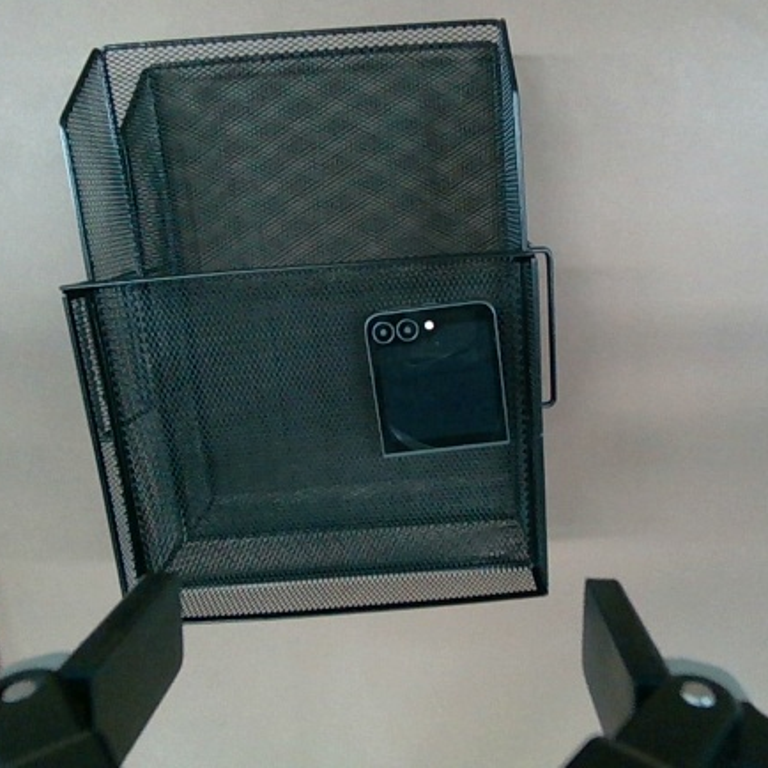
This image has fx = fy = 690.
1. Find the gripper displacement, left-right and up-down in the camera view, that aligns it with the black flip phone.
Needs 1 centimetre to the right and 2 centimetres up to point at the black flip phone.
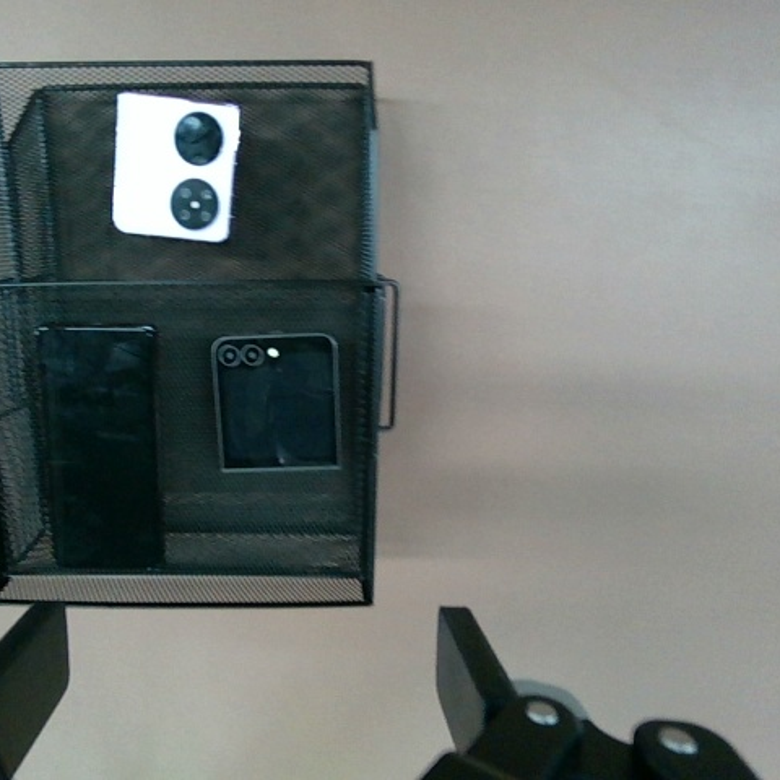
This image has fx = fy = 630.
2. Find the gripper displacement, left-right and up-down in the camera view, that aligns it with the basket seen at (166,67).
Needs 8 centimetres to the left and 26 centimetres up to point at the basket.
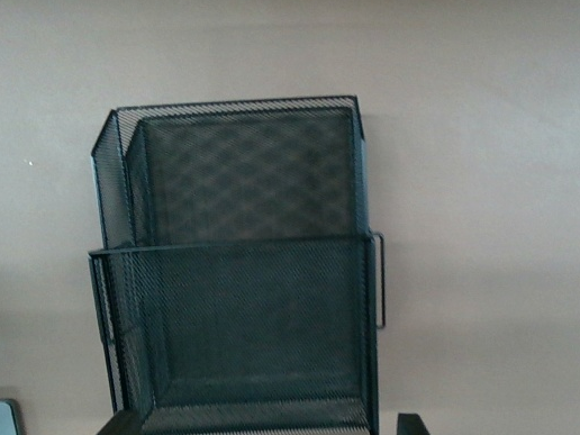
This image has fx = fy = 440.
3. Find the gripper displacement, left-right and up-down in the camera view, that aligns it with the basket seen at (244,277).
Needs 5 centimetres to the left and 0 centimetres up to point at the basket seen at (244,277).
